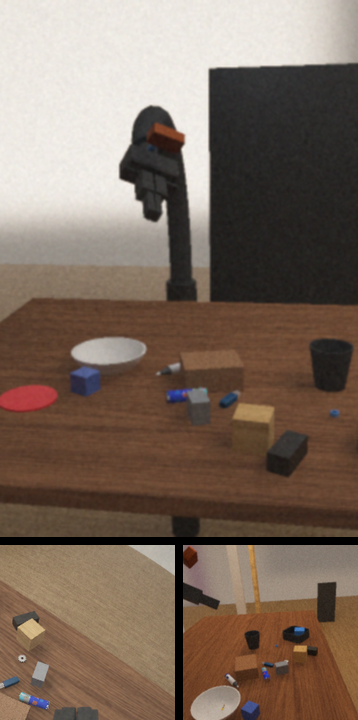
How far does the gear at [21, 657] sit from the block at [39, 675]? 0.08m
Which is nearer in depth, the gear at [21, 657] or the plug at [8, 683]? the plug
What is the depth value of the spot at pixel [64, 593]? 2.07m
